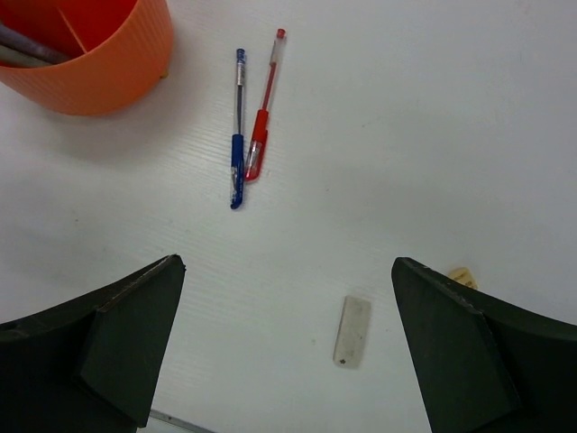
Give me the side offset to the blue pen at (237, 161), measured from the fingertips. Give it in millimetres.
43 mm left.

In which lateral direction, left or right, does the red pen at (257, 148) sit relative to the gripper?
Left.

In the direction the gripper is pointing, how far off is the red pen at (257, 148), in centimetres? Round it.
17 cm.

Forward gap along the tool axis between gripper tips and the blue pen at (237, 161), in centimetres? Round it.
15 cm.

